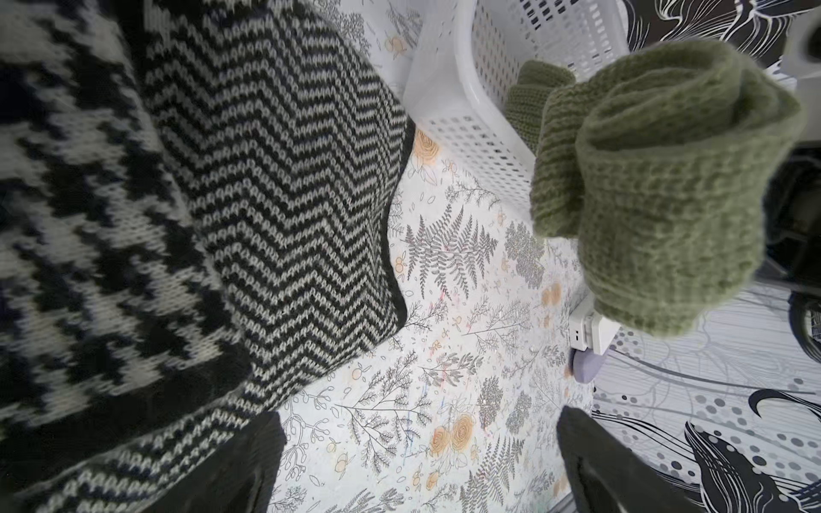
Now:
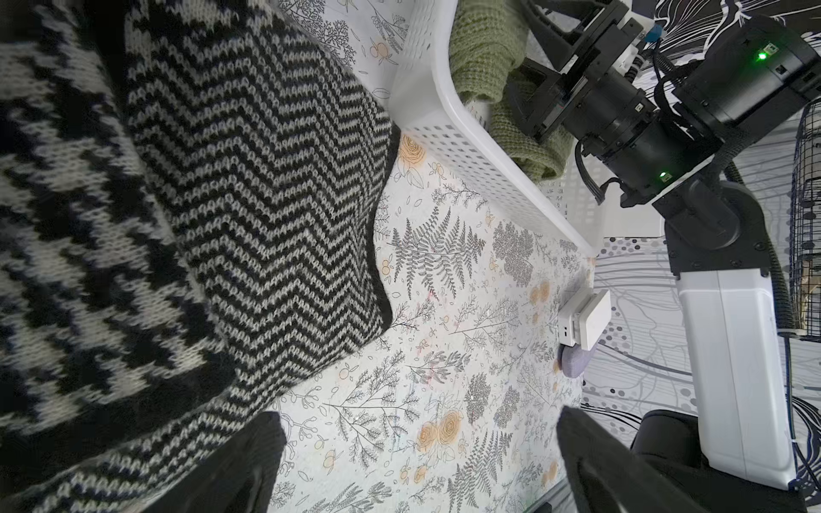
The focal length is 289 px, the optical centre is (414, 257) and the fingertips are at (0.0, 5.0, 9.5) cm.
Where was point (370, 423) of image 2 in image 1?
[382, 426]
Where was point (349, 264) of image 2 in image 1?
[366, 258]
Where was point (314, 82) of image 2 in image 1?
[333, 69]
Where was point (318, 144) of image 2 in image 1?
[337, 132]
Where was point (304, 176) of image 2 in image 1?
[322, 164]
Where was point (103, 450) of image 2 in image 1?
[113, 445]
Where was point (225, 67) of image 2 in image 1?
[245, 49]
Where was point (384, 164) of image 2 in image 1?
[399, 158]
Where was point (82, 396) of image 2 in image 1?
[92, 387]
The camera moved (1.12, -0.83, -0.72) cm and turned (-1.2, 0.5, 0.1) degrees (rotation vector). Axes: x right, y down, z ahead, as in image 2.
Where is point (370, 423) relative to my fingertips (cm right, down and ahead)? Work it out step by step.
Match in image 1: (382, 426)
Lens distortion: small, but non-square pixels can throw off triangulation
Estimated depth ≈ 27.4 cm
Right of the camera ≈ -4.2 cm
Down from the camera ≈ 14.8 cm
From the fingertips = (right, down, depth) − fingertips = (-4.2, 14.8, 27.4) − (0.0, 5.0, 9.5) = (-4.2, 9.8, 17.9) cm
Would the fingertips close on that exact spot? no
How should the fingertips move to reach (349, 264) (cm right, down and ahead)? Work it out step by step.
Match in image 1: (366, 258)
Lens distortion: small
Corrected for the turn = (366, 258) rotated by (1.2, -0.5, -0.1) degrees = (363, 252)
Shift in x = 363 − 349 = 14 px
Pixels from centre = 363 − 414 = -51 px
Depth = (focal length × move right − pixels from centre × move ahead) ÷ shift = (289 × 1.12 − (-51) × (-0.72)) ÷ 14 = (323.68 − 36.72) ÷ 14 = 286.96 ÷ 14 = 20.5 cm
Right of the camera = (x − centre x) × depth ÷ focal length = (349 − 414) × 20.5 ÷ 289 = -4.6 cm
Down from the camera = (y − centre y) × depth ÷ focal length = (264 − 257) × 20.5 ÷ 289 = 0.5 cm
From the fingertips = (right, down, depth) − fingertips = (-4.6, 0.5, 20.5) − (0.0, 5.0, 9.5) = (-4.6, -4.5, 11.0) cm
Would the fingertips close on that exact spot? no
